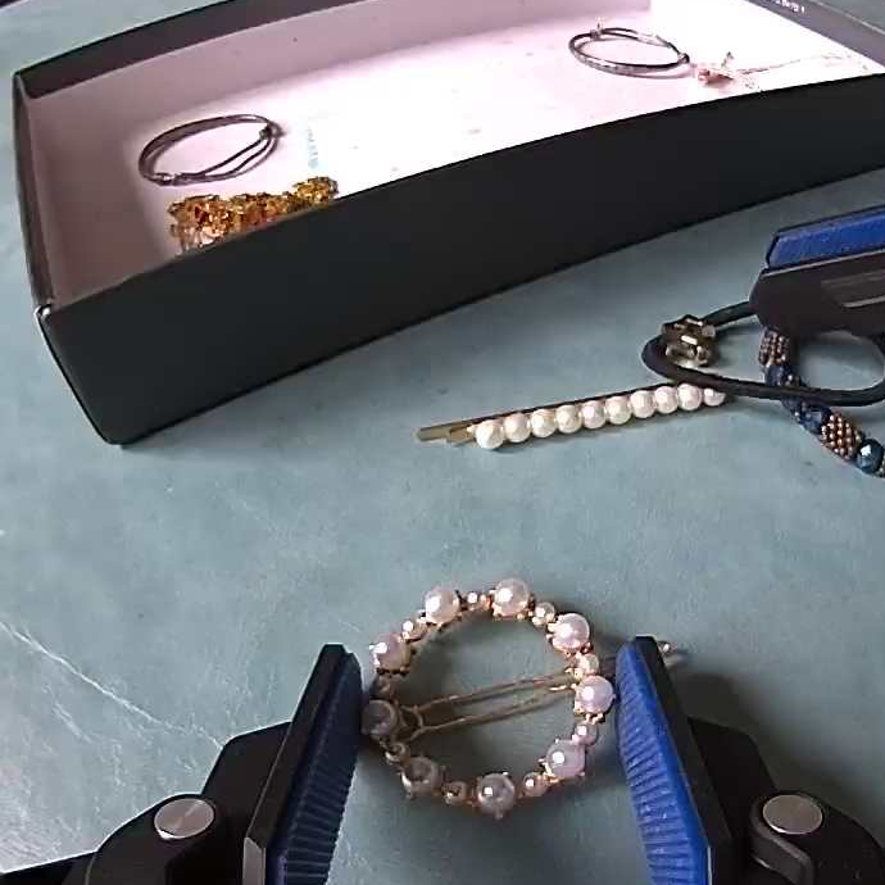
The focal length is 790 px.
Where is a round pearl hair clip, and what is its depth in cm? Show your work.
Location: (396, 724)
Endpoints: (378, 746), (593, 643)
Size in the image = √((593 − 378)² + (746 − 643)²) = 238 px
Real size ≈ 3.9 cm
Depth = focal length × real size / size in the image = 790 × 3.9 / 238 = 12.9 cm
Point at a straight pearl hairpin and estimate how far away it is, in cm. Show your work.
Location: (653, 399)
Endpoints: (439, 441), (717, 391)
Size in the image = √((717 − 439)² + (441 − 391)²) = 282 px
Real size ≈ 6.2 cm
Depth = focal length × real size / size in the image = 790 × 6.2 / 282 = 17.4 cm
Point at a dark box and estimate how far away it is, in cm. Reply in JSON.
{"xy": [489, 162], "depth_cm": 16.0}
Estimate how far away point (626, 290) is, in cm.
19.6
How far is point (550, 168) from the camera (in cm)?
17.0
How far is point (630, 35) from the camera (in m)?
0.307
